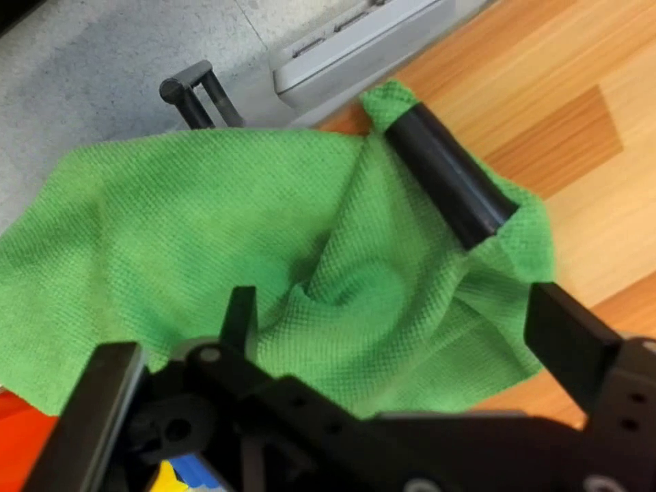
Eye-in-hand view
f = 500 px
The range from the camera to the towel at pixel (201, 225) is 17 centimeters.
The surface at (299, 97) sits 28 centimeters from the camera.
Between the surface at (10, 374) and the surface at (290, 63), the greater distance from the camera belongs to the surface at (290, 63).
